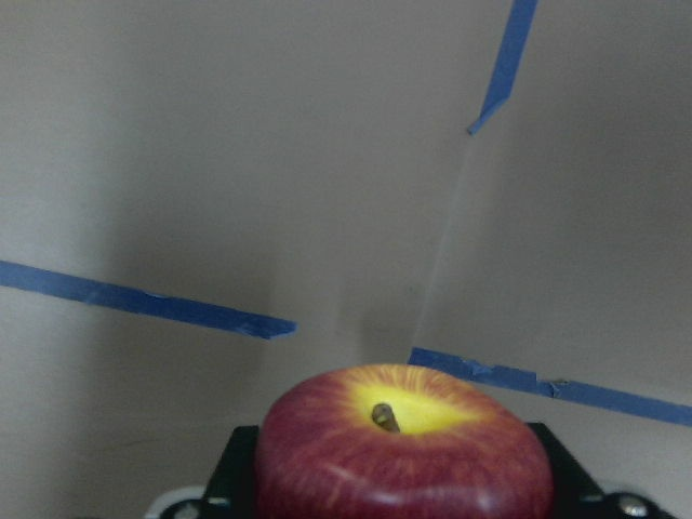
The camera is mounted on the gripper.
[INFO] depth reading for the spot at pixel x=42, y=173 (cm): 17.8
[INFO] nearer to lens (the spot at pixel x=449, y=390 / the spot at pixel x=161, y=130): spot at pixel x=449, y=390
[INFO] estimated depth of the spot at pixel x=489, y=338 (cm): 20.4
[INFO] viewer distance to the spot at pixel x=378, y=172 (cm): 18.9
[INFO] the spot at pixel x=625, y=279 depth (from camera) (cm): 20.6
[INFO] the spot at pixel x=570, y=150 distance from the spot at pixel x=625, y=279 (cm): 5.8
